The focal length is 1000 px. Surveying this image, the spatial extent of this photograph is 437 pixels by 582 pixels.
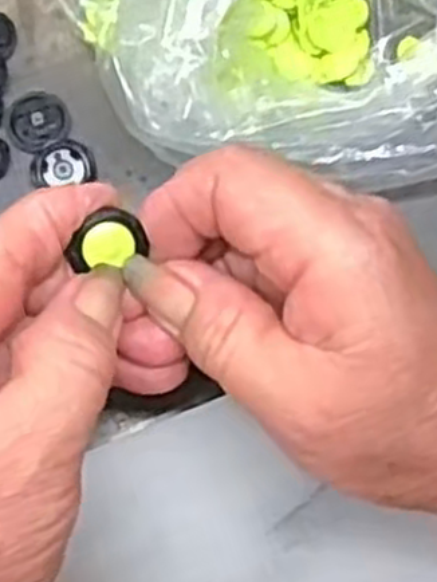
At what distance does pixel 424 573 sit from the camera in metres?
0.291

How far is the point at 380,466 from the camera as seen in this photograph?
9.36 inches

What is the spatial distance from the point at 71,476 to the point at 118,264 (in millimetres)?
56

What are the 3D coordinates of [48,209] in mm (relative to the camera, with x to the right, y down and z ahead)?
(-40, -19, 237)

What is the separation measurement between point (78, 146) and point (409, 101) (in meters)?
0.105

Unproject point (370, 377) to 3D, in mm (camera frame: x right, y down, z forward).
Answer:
(34, 19, 230)

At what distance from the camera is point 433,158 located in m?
0.304

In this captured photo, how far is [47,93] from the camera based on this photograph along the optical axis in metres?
0.327

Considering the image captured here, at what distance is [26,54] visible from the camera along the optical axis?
330 mm

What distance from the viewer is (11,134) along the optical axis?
32.0 centimetres

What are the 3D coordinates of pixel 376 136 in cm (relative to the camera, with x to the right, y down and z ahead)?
(4.7, -4.7, 30.1)

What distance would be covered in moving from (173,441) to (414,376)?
91 millimetres

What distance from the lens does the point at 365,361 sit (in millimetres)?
230

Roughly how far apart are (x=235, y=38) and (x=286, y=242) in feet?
0.334

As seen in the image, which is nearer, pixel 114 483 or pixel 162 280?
pixel 162 280

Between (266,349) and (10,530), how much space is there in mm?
70

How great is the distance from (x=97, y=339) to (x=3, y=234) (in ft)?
0.108

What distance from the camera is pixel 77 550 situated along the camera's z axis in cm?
28.6

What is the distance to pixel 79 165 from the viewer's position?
0.318 metres
